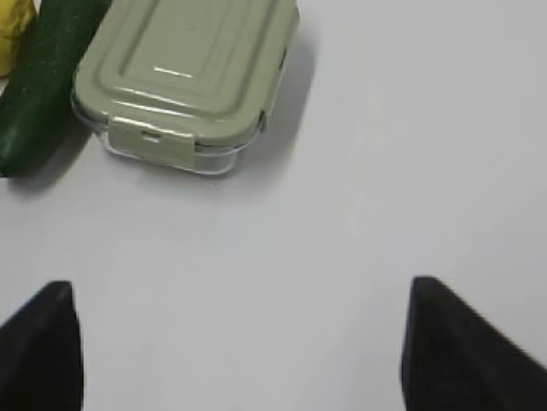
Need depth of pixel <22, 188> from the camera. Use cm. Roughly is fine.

Roughly 40 centimetres from the viewpoint.

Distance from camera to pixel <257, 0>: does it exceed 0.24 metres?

yep

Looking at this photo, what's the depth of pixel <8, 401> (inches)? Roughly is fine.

3 inches or so.

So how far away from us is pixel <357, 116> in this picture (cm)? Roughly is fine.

44 centimetres or so.

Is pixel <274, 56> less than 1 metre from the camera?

yep

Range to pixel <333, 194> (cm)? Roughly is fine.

Pixel <333, 194> sits about 41 centimetres away.

